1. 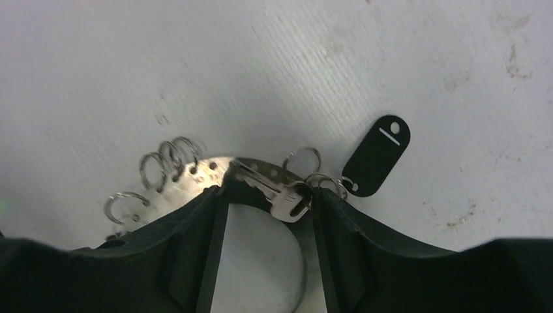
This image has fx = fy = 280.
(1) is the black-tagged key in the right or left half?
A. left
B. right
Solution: B.
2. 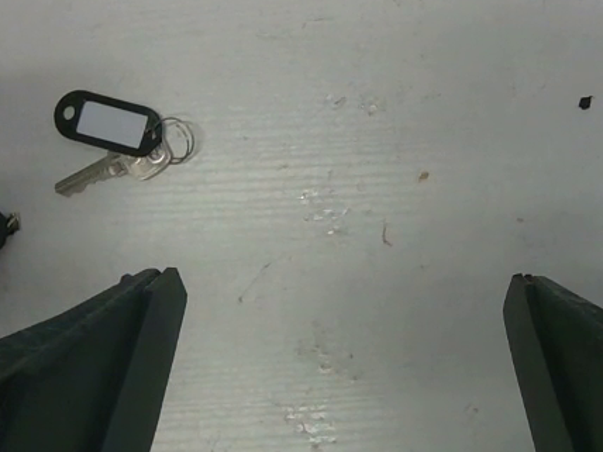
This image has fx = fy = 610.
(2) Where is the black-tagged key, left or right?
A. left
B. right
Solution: A.
